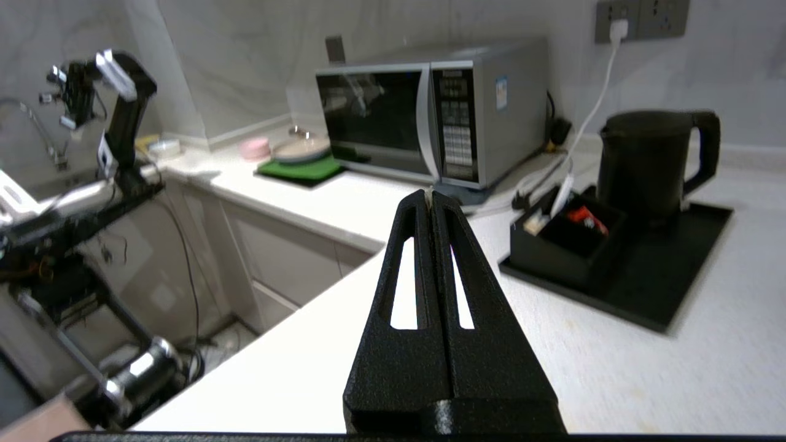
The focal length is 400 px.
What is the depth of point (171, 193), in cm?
151.1
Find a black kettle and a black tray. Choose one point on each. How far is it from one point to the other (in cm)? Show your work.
Black kettle: at (645, 186), depth ≈ 62.3 cm
Black tray: at (640, 292), depth ≈ 54.9 cm
Difference across the image ≈ 16.4 cm
Depth difference = 62.3 - 54.9 = 7.4 cm
Distance = sqrt(difference across the image^2 + depth difference^2) = sqrt(16.4^2 + 7.4^2) = 18.0 cm
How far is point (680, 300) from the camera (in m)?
0.519
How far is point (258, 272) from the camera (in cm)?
139.4
